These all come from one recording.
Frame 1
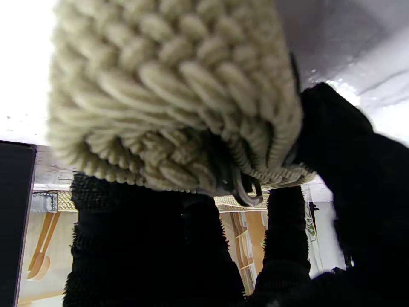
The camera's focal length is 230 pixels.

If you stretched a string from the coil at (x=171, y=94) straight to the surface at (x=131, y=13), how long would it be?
Around 0.018 m
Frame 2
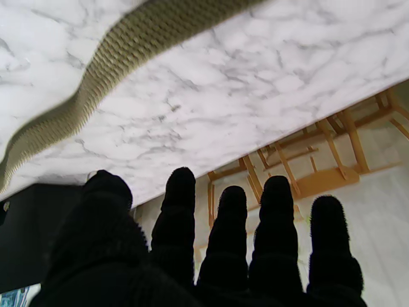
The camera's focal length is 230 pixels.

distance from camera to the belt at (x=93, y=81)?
Around 0.197 m
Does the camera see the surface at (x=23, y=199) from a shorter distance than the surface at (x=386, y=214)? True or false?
True
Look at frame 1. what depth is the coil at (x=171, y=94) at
Around 0.051 m
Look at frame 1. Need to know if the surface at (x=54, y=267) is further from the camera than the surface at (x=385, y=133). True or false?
True
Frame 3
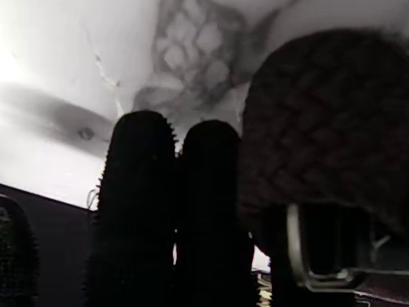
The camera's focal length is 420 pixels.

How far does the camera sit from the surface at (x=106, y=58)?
Around 0.097 m
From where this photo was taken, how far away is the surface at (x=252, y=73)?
Around 0.097 m
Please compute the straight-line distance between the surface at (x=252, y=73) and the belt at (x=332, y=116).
Around 0.024 m
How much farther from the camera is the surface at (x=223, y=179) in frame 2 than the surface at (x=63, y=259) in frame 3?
0.526 m
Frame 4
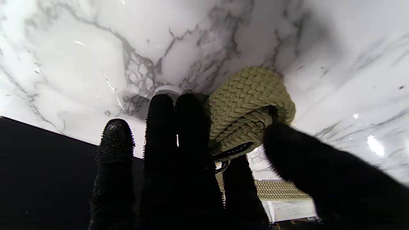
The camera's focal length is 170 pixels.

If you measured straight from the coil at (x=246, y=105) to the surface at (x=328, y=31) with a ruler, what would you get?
Around 0.061 m
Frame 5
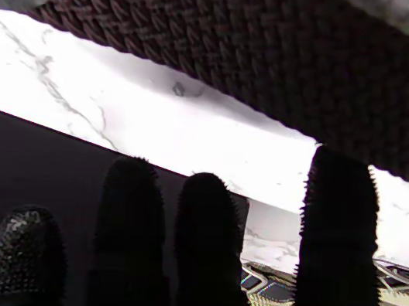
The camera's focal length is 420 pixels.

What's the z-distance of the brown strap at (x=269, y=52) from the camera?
Around 0.104 m
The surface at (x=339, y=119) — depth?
Around 0.111 m
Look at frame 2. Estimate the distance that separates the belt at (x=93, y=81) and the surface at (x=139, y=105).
Around 0.057 m
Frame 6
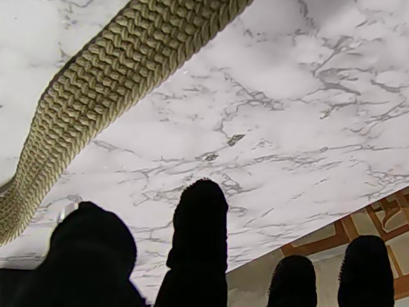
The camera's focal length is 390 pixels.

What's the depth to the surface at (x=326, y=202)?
Around 0.418 m
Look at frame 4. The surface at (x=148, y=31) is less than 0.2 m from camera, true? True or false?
True
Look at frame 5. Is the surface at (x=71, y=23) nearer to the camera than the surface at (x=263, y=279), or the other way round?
The surface at (x=71, y=23)
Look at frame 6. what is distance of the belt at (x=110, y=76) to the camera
Around 0.168 m
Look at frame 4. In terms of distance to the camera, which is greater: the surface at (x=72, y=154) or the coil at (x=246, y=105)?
The surface at (x=72, y=154)
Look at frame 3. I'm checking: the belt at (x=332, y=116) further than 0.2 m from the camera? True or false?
False
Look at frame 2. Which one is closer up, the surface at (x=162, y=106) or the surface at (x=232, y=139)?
The surface at (x=162, y=106)
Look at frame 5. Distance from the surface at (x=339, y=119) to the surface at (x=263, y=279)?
Around 0.277 m
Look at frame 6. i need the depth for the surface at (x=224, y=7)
Around 0.151 m
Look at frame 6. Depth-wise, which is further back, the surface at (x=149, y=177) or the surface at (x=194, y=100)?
The surface at (x=149, y=177)
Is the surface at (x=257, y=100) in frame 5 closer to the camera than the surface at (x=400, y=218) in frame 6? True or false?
True
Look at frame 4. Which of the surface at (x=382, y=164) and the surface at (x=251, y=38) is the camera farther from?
The surface at (x=382, y=164)
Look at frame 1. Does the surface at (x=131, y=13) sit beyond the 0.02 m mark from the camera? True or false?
True
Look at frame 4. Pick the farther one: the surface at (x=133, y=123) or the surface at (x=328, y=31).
The surface at (x=133, y=123)
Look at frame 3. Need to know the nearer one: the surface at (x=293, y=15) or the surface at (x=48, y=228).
The surface at (x=293, y=15)
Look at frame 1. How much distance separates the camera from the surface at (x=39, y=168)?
Around 0.193 m
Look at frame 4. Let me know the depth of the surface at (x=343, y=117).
Around 0.161 m
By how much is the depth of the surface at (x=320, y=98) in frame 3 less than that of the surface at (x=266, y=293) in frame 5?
0.298 m
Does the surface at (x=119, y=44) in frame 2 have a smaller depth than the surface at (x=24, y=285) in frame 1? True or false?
True
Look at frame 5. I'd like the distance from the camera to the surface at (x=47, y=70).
Around 0.164 m
